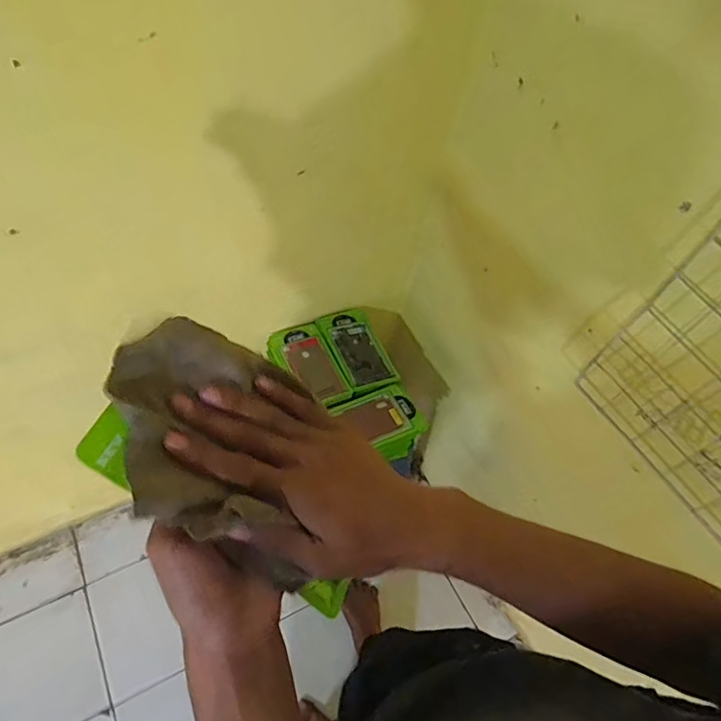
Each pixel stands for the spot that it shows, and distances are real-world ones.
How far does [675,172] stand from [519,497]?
28.43 inches

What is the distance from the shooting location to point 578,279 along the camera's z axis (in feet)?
2.639

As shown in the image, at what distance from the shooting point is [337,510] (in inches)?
12.22

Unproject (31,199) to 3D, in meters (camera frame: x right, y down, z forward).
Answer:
(-0.431, -0.210, 0.628)

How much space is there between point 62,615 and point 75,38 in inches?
48.32

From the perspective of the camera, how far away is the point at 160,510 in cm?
27.1

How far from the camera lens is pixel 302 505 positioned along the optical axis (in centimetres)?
31.1

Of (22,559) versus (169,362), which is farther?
(22,559)

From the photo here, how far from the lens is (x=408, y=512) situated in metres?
0.325

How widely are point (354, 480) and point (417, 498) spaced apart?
4.4cm

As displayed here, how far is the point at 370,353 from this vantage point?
3.702 feet

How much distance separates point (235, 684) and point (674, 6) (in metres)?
0.763

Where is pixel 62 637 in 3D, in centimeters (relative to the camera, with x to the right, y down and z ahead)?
(-71.8, 66.7, 115.3)

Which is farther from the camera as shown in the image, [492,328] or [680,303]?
[492,328]

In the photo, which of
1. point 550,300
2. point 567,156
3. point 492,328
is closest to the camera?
point 567,156

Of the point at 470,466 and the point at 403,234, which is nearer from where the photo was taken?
the point at 403,234

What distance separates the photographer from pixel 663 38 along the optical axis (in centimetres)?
60.3

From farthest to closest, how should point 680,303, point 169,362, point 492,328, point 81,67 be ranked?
point 492,328 → point 680,303 → point 81,67 → point 169,362

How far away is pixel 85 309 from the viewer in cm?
78.8

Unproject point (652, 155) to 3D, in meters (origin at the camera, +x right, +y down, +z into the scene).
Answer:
(0.343, -0.243, 0.645)

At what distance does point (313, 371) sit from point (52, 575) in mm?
927

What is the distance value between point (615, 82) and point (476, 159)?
247mm

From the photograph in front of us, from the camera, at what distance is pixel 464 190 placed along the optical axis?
36.45 inches
